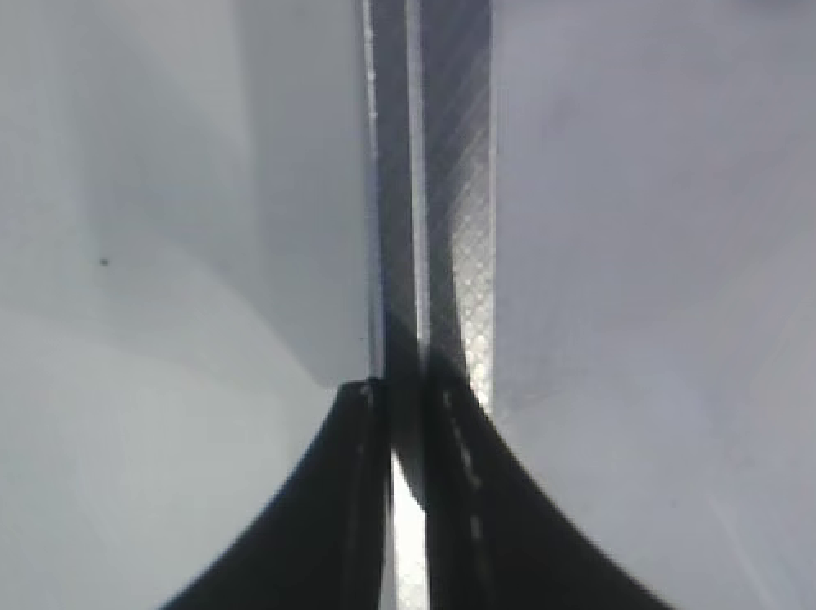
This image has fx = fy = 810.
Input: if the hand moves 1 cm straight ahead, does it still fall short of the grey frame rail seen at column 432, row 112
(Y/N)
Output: Y
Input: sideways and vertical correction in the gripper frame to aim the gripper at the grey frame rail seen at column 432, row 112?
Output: 0.3 cm right, 4.9 cm up
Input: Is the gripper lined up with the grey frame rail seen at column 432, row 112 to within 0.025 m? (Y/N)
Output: N
